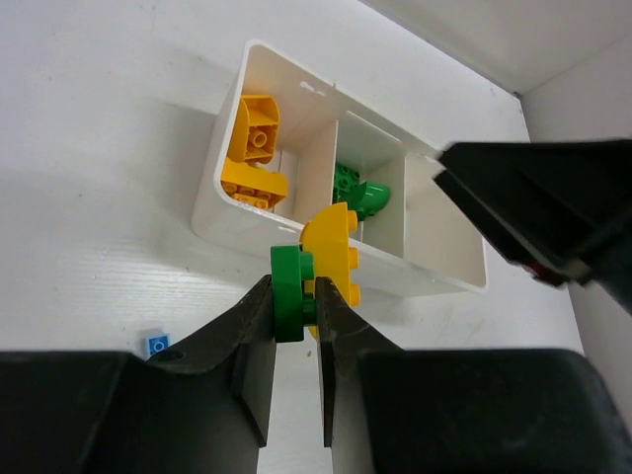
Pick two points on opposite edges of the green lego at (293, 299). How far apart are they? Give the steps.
Actual size ≈ 3.2 cm
Opposite edges: (291, 246), (295, 341)
Size in pixels = √((295 - 291)² + (341 - 246)²) = 95 px
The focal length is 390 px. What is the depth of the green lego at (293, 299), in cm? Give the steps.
Depth = focal length · actual size / size in pixels = 390 · 3.2 / 95 = 13.1 cm
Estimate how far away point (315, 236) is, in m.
0.161
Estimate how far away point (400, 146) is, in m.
0.385
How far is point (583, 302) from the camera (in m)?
0.691
